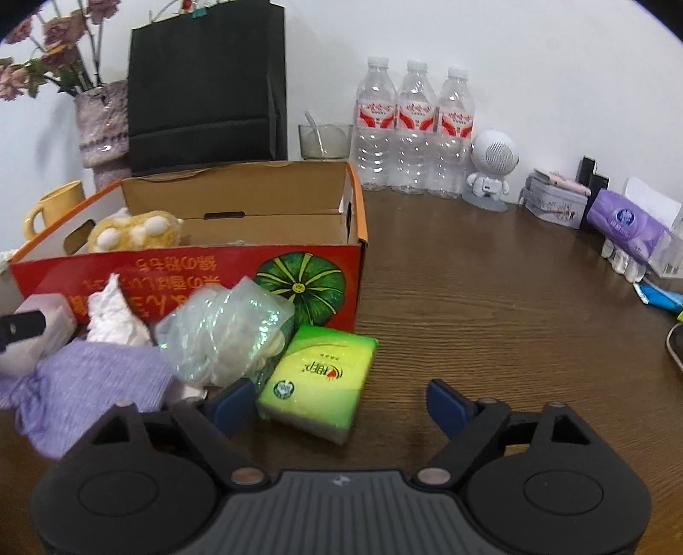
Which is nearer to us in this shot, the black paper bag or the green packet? The green packet
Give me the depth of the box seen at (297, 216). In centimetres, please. 39.1 cm
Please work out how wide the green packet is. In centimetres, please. 4.7 cm
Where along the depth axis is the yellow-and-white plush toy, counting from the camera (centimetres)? 26.2 cm
